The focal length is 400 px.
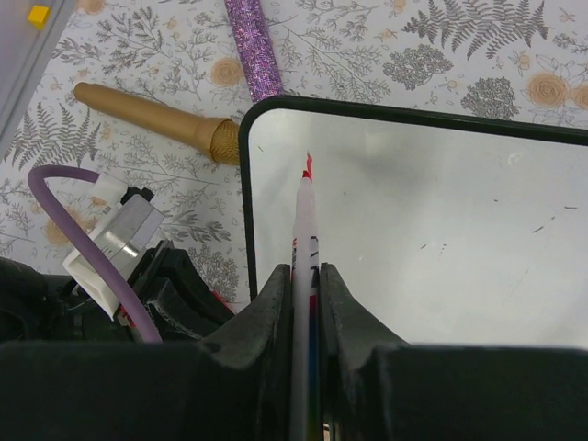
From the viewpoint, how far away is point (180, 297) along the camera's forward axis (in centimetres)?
29.7

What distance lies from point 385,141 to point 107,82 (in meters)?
0.441

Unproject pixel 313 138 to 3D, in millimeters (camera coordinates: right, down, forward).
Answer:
(10, -42, 203)

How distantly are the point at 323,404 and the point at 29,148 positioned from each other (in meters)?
0.550

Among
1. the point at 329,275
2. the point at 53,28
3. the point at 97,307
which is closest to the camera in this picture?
the point at 329,275

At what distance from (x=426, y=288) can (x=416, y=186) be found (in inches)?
2.76

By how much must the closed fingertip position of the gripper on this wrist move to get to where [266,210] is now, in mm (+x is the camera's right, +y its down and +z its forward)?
(-20, -26, 88)

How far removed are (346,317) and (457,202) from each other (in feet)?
0.435

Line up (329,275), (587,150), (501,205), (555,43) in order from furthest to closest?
1. (555,43)
2. (501,205)
3. (587,150)
4. (329,275)

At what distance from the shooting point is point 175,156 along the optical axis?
1.537 ft

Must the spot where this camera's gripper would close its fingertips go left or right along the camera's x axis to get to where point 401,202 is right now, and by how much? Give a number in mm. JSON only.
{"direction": "right", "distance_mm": 53}

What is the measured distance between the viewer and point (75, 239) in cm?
17.6

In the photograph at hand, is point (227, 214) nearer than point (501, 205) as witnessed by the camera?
No

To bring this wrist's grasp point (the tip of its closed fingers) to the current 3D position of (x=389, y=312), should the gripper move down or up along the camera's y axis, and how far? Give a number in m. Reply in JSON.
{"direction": "down", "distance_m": 0.040}

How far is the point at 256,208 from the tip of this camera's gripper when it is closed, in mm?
97

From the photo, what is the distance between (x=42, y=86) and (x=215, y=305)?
1.358 ft

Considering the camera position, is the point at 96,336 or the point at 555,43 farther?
the point at 555,43

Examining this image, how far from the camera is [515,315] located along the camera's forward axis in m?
0.230

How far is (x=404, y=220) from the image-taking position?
8.46 inches

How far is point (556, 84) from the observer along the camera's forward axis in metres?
0.412

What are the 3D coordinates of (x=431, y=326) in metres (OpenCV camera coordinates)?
(0.089, 0.069, 0.252)

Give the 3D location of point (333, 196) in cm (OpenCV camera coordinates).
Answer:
(2.2, -1.3, 21.9)

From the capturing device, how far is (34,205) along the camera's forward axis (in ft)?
1.590

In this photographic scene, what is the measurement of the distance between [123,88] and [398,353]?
0.545m

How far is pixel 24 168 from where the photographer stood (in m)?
0.500

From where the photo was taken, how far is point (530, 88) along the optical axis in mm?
416

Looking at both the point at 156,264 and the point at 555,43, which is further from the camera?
the point at 555,43
